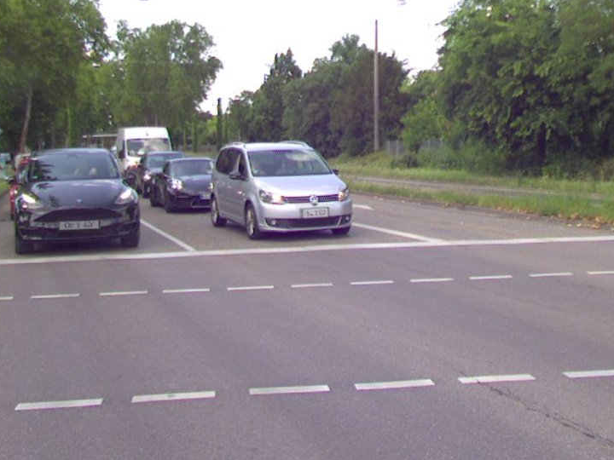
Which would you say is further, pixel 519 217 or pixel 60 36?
pixel 60 36

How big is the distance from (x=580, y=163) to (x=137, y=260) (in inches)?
1033

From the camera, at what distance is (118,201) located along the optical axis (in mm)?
13316

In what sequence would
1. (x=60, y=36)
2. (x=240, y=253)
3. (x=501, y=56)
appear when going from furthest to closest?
(x=60, y=36)
(x=501, y=56)
(x=240, y=253)

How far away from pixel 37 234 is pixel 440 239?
20.8 ft

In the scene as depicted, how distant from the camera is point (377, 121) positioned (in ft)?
217

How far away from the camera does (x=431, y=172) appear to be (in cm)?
4693

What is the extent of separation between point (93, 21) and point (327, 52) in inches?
1402

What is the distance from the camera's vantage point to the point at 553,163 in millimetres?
36889

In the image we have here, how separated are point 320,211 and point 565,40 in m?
20.8

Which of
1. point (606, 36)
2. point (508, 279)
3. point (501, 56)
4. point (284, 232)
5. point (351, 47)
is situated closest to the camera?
point (508, 279)

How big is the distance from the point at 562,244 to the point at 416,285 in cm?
434

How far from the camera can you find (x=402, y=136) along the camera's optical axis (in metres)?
59.4

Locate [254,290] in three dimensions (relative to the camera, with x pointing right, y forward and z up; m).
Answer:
(-0.57, 9.39, -0.64)

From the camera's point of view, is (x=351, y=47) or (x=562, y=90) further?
(x=351, y=47)

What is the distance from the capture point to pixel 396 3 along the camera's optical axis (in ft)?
128

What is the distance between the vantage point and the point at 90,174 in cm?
1451

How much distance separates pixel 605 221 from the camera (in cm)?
1501

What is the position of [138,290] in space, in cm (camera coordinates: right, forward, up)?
(-185, 952, -64)

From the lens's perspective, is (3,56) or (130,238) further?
(3,56)

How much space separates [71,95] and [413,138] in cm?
2747

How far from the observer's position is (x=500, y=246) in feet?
42.0

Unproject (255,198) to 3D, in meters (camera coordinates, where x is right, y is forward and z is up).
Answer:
(-0.84, 14.06, 0.51)
